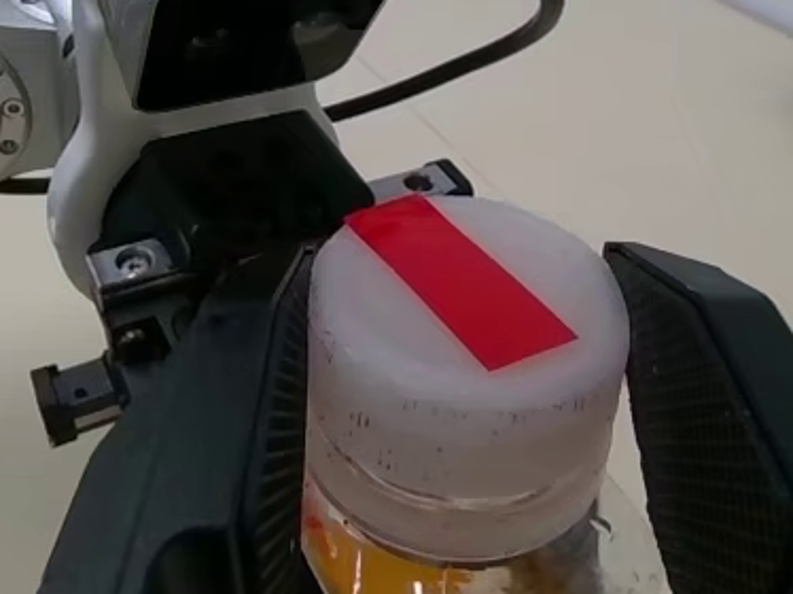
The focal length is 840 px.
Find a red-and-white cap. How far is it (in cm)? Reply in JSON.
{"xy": [463, 342], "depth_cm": 8.9}
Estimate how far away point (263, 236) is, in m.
0.15
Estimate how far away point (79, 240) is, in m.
0.17
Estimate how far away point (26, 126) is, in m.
0.21
